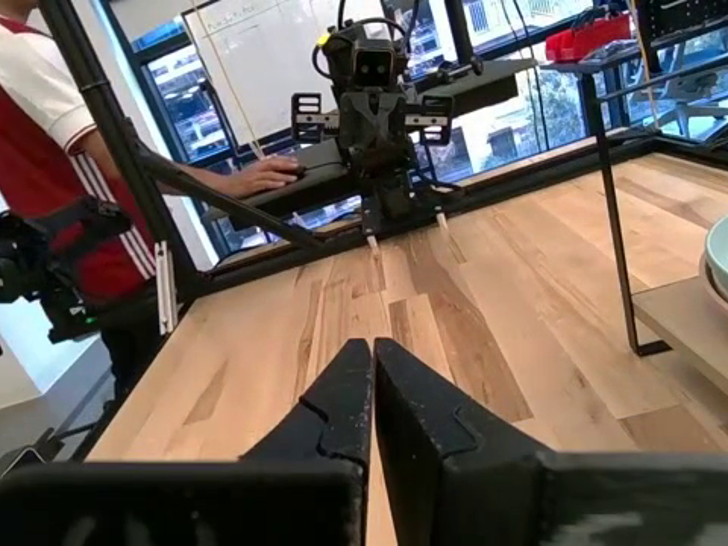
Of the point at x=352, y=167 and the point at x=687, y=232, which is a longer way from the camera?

The point at x=352, y=167, by depth.

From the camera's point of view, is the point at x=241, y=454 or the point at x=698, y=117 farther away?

The point at x=698, y=117.

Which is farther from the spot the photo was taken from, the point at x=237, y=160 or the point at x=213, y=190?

My answer is the point at x=237, y=160.

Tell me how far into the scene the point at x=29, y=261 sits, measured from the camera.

It's about 75.6 centimetres away.

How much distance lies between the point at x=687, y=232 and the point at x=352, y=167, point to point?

42.0 centimetres or so.

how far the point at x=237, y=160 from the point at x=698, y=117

Somewhere around 301.5 centimetres.

